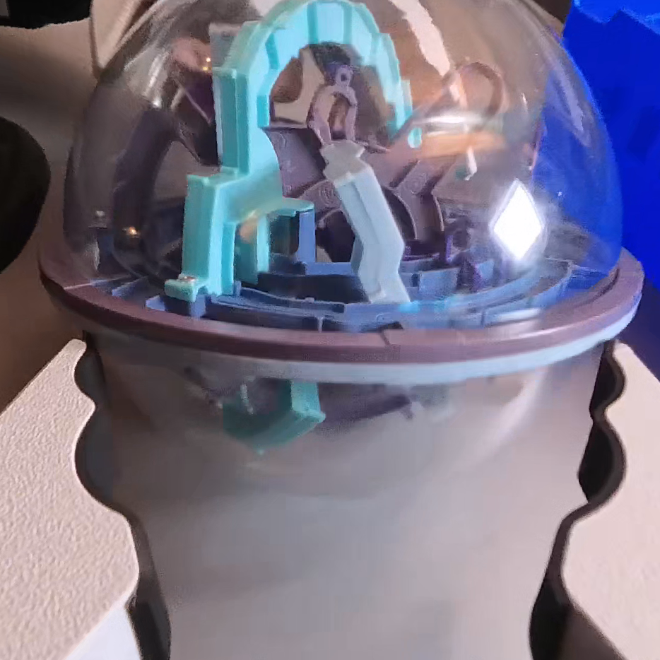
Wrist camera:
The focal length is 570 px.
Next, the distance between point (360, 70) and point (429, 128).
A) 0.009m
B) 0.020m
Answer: B
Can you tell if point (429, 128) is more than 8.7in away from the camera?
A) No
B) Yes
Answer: A
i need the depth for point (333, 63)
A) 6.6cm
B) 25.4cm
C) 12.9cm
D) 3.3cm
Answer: C
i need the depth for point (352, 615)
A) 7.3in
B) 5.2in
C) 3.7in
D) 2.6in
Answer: A
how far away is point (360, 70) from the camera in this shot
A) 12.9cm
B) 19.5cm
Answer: A
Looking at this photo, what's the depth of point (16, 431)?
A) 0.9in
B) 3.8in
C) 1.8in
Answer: B
